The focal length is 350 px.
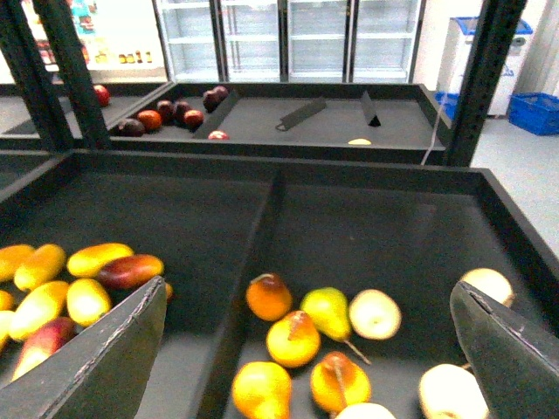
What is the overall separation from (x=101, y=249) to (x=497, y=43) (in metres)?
0.933

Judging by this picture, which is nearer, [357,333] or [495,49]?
[357,333]

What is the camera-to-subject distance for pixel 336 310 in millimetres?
557

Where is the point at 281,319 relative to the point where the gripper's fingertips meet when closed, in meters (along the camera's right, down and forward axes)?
(-0.004, 0.146, 0.451)

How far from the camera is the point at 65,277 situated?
693mm

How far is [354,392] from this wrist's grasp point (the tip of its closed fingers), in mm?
397

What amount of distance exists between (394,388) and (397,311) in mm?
122

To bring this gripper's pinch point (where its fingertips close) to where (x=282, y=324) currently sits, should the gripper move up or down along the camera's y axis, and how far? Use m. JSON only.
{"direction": "down", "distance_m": 0.147}

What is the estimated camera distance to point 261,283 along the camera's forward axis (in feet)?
1.909

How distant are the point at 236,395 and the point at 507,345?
1.448 ft

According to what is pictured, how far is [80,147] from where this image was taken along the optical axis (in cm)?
114.6

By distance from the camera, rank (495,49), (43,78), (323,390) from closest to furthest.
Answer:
(323,390)
(495,49)
(43,78)

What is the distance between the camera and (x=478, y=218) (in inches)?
32.67

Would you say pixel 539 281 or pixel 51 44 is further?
pixel 51 44

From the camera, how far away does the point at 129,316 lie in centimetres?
7.9

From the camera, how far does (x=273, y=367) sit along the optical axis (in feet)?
1.553

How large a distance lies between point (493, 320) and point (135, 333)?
0.084 metres

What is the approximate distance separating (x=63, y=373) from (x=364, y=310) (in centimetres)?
53.6

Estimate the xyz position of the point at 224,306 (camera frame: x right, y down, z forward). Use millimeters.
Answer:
(-97, 165, 617)

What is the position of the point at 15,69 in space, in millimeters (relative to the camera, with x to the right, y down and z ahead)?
(-709, -389, 925)

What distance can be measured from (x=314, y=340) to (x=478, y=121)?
0.701 m

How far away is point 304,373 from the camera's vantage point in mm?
508

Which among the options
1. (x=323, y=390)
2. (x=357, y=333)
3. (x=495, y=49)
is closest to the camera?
(x=323, y=390)

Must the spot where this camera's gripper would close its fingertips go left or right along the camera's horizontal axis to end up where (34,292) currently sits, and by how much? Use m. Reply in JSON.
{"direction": "left", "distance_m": 0.432}

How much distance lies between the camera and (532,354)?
71 mm

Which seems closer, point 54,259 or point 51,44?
point 54,259

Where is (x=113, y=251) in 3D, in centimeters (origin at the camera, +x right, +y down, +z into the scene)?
(-33.1, 7.6, 69.2)
